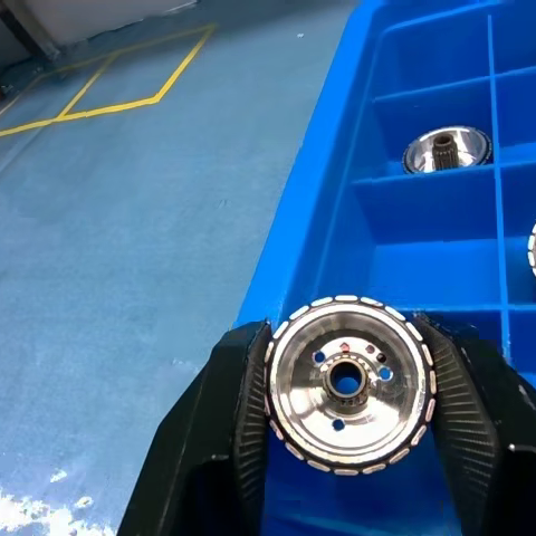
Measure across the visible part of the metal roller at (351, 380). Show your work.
True size: about 3.7 cm
Opposite edges: (351, 296), (351, 475)
Apparent size = 475 - 296 = 179 px
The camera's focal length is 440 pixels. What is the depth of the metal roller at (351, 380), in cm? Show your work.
Depth = focal length * true size / apparent size = 440 * 3.7 / 179 = 9.1 cm
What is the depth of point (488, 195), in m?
0.157
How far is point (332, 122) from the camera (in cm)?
16.3
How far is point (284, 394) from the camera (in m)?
0.094
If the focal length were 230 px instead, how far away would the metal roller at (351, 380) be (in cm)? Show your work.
Depth = focal length * true size / apparent size = 230 * 3.7 / 179 = 4.8 cm
